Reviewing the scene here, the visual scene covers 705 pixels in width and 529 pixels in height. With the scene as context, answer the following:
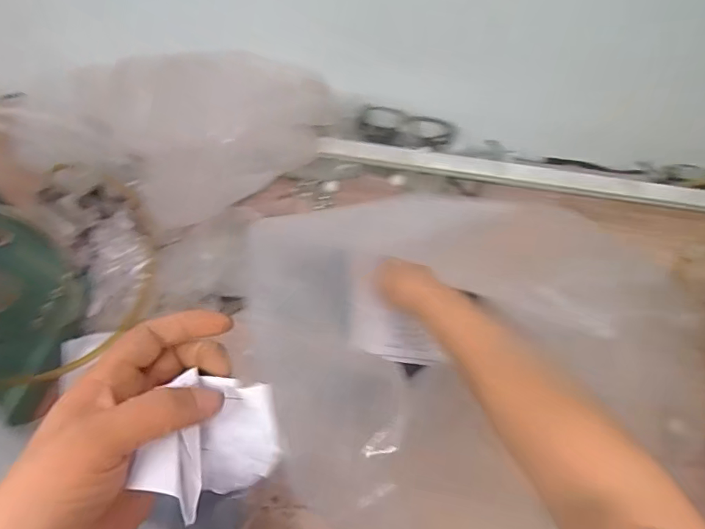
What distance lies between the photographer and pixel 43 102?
0.831m

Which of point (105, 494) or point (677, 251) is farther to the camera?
point (677, 251)

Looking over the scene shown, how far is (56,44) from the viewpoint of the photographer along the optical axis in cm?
79.2

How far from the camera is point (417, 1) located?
0.786 m

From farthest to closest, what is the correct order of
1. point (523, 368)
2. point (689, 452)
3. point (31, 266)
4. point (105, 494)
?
point (689, 452), point (31, 266), point (523, 368), point (105, 494)

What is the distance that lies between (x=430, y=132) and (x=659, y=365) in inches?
22.19

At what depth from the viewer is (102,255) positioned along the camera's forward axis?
752 millimetres

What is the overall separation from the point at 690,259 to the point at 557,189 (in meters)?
0.274

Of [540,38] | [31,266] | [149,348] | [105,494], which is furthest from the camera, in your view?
[540,38]

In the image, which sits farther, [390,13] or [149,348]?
[390,13]

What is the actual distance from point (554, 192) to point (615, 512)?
2.157 feet

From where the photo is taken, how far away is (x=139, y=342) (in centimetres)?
26.4

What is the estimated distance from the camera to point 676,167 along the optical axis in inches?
34.11

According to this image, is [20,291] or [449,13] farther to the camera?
[449,13]

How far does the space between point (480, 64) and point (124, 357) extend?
776 millimetres

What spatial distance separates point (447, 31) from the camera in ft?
2.654

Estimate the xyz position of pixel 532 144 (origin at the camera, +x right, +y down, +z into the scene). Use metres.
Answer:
(0.328, -0.220, 0.862)

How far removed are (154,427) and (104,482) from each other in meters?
0.029

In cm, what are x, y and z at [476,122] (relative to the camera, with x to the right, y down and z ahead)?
(22.7, -26.0, 86.4)

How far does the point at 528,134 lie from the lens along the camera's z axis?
853mm

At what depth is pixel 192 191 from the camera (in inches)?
22.05

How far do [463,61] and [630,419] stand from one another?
26.21 inches

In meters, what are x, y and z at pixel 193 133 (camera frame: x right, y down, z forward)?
(-0.178, -0.146, 0.526)
